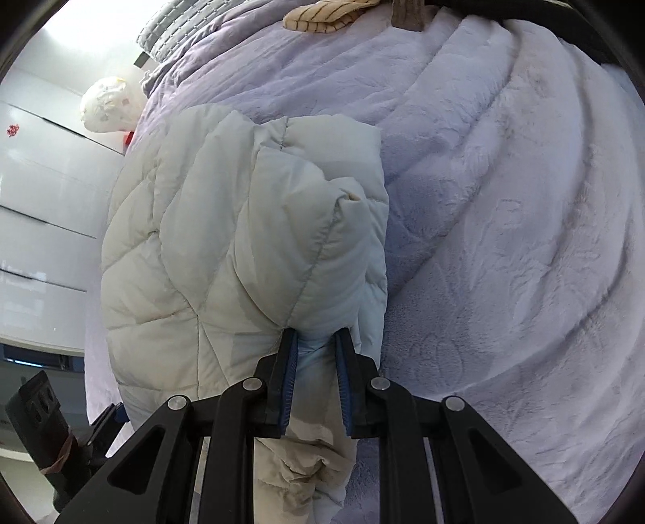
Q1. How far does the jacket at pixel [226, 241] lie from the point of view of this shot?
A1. About 0.117 m.

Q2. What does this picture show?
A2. A black two-fingered gripper is at a folded, off-white quilted item lying on a pale lavender bedspread, with glossy white drawers off to the left.

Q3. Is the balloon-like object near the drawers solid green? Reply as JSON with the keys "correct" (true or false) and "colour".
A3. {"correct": false, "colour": "white with small markings"}

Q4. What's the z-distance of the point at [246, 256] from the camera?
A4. About 0.105 m.

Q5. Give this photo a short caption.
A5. Gripper over puffy item on bed

